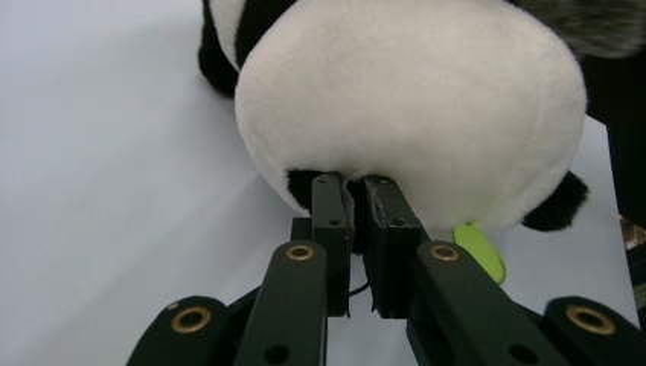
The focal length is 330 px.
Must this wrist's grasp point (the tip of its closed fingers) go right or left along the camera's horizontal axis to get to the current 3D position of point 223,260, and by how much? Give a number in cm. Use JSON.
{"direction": "left", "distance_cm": 5.9}

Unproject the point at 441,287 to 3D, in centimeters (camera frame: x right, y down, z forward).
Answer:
(2.2, 1.9, 6.1)

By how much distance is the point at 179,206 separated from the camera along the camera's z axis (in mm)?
174

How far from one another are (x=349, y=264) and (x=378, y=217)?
0.046ft

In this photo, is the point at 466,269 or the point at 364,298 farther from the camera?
the point at 364,298

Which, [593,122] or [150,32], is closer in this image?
[150,32]

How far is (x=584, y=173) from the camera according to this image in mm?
335

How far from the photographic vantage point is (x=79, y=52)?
215 millimetres

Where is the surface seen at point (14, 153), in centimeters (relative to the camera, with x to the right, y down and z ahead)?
(-15.3, -1.5, 16.3)

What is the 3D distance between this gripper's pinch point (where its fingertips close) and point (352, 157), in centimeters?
1.7

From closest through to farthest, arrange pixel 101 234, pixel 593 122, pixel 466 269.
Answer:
pixel 466 269 → pixel 101 234 → pixel 593 122

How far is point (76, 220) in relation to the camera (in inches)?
6.04

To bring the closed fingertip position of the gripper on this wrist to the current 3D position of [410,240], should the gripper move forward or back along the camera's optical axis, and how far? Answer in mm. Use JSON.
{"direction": "back", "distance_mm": 37}

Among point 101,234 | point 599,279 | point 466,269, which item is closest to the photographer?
point 466,269

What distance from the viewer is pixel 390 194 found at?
9.3 cm

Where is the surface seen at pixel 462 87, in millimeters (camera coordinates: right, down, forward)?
(48, -33, 113)

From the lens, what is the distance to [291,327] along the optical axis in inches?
2.02

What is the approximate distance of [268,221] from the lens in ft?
0.609

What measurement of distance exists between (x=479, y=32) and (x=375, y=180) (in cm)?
6.2

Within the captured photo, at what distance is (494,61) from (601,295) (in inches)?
8.91

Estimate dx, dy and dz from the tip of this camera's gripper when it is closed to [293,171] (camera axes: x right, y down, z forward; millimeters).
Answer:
(-22, -12, 26)

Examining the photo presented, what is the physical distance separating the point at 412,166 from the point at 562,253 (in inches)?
8.08

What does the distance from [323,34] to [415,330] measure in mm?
95

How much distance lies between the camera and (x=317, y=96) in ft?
0.396

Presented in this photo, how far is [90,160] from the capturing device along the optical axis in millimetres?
173

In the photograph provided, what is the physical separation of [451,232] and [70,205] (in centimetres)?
17.6

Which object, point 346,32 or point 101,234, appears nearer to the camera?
point 346,32
